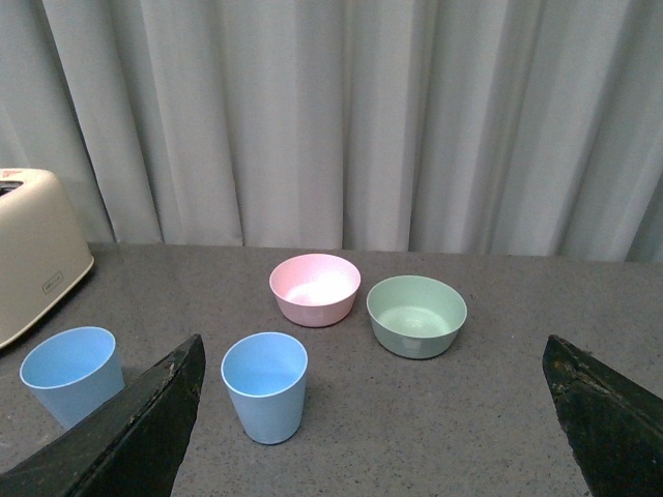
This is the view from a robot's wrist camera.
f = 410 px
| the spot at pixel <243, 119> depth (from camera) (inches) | 24 |
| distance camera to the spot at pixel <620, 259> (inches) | 27 |
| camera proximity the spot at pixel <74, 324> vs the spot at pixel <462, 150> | spot at pixel <74, 324> |
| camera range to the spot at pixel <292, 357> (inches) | 16 |
